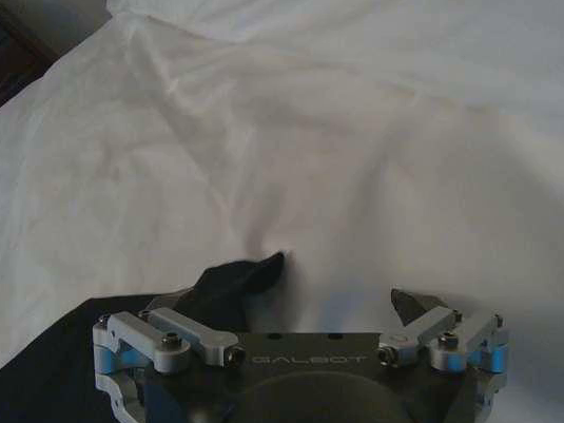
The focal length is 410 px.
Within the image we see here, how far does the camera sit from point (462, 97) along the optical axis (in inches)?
10.16

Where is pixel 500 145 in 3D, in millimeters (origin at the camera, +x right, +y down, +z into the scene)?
(125, -38, 237)

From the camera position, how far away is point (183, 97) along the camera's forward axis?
54.3cm

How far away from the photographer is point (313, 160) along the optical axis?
0.326 m

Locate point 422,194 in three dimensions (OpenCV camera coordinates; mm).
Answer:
(82, -10, 243)

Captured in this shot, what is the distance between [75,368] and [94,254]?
0.428ft

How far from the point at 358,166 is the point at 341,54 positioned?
0.107m

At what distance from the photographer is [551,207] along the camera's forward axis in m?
0.202

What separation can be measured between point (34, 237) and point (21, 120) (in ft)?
1.957

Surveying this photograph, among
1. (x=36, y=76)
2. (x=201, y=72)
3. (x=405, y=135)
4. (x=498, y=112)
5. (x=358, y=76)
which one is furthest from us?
(x=36, y=76)

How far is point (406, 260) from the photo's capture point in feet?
0.739

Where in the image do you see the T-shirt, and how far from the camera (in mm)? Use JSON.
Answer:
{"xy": [27, 383], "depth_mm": 337}

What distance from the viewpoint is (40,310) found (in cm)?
41.1

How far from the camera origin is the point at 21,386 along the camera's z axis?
340 mm

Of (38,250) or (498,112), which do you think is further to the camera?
(38,250)

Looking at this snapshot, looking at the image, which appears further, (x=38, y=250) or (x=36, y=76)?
(x=36, y=76)

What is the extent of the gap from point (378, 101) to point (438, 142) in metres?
0.076

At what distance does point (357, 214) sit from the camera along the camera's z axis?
0.259 metres
